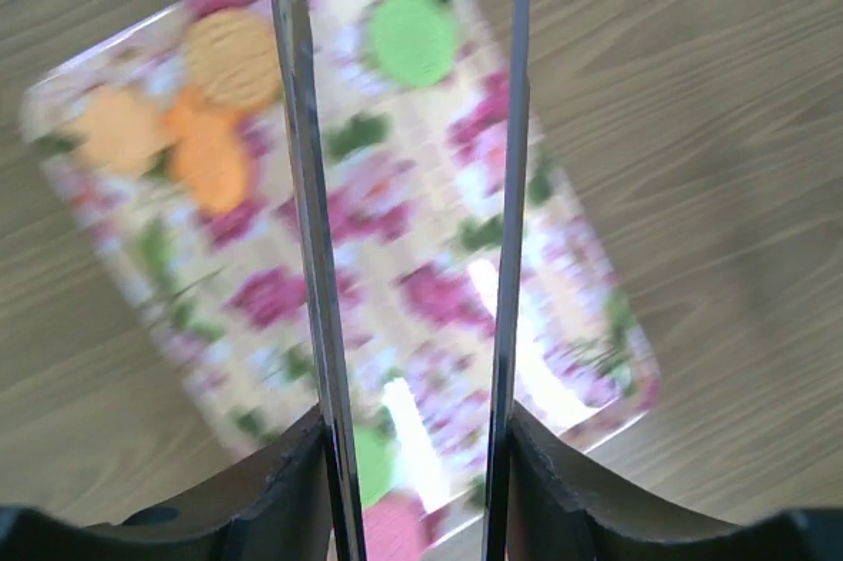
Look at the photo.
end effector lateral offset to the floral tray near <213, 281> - Left: 0.11 meters.
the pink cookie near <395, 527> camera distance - 0.30 meters.
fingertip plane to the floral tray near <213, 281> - 0.13 meters.
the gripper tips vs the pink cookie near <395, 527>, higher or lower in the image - Higher.
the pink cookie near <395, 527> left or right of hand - Left.
